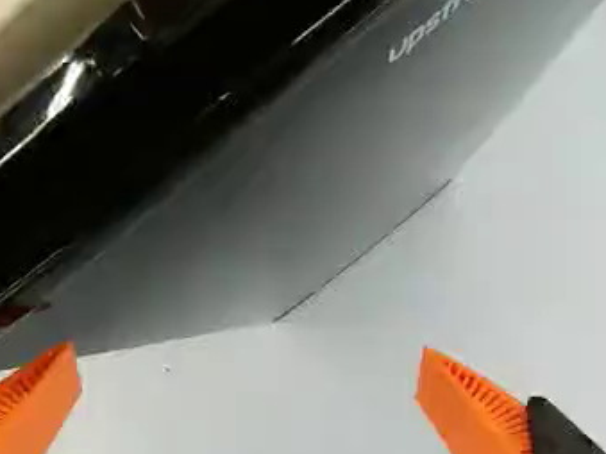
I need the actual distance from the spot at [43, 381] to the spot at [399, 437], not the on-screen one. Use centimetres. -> 79 centimetres
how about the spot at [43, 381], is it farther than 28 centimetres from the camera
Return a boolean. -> false
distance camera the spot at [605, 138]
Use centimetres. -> 90 centimetres
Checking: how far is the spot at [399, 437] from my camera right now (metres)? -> 0.80 metres
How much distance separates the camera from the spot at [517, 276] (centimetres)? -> 85 centimetres
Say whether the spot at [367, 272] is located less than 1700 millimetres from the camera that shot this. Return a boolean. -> true
